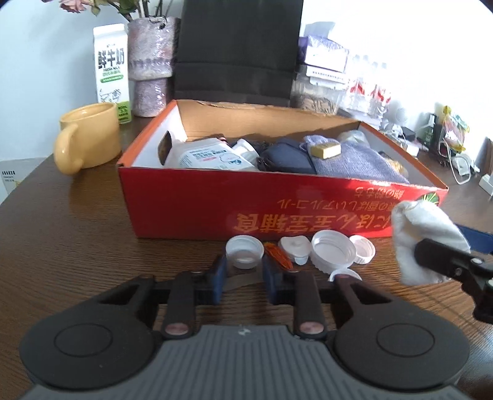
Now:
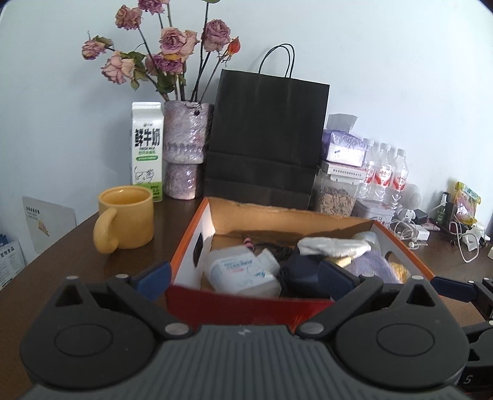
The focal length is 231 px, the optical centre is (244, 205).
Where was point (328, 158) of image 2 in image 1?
[306, 61]
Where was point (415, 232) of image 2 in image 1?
[404, 145]
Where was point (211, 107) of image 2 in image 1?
[177, 20]
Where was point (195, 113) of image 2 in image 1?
[160, 27]
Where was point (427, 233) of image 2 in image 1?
[416, 149]
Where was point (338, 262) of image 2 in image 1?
[325, 151]
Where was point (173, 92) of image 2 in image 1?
[136, 11]
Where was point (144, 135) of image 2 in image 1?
[107, 56]
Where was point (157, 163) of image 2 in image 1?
[123, 83]
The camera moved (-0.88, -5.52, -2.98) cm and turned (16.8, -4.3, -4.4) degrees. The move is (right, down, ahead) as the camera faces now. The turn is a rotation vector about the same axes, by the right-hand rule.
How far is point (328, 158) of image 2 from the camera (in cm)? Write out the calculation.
Match in image 1: (306, 61)
Lens distortion: too large to triangulate
Depth ~ 47.5 cm
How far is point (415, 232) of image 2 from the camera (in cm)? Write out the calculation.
Match in image 1: (404, 145)
Lens distortion: too large to triangulate
Depth ~ 50.1 cm
